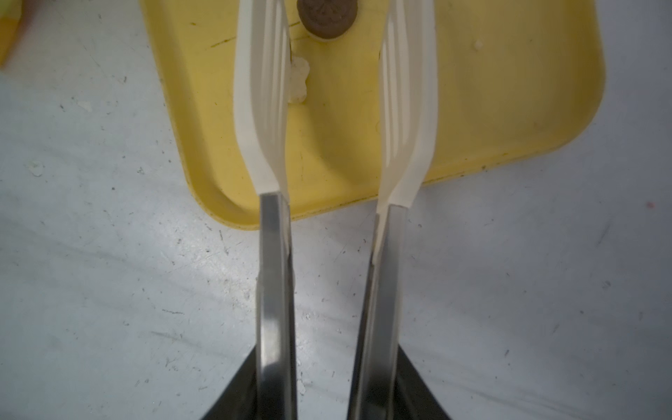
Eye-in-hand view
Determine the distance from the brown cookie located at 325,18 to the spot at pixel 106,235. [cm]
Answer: Around 17.0 centimetres, point to point.
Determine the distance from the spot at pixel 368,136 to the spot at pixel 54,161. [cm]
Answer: Around 18.3 centimetres, point to point.
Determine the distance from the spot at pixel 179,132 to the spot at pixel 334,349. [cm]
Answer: Around 14.4 centimetres, point to point.
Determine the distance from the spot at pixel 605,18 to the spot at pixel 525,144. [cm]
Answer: Around 7.9 centimetres, point to point.
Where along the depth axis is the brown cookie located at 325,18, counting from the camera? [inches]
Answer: Around 4.8 inches.
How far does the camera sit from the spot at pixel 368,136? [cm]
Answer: Around 13.1 centimetres.
